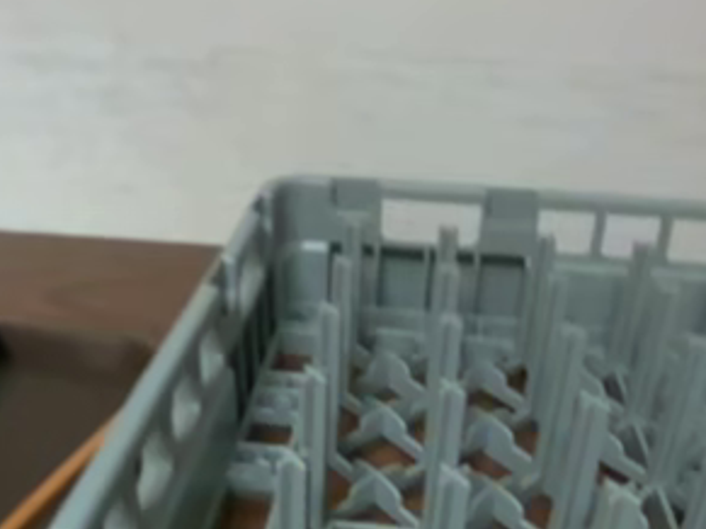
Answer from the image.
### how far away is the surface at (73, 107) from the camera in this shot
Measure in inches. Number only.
23.9

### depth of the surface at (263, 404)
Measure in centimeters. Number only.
42.8

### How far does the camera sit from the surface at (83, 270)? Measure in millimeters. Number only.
594

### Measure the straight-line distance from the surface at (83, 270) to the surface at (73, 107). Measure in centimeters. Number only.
12.6

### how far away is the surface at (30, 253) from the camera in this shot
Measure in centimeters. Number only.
61.8

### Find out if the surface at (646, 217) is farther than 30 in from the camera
No

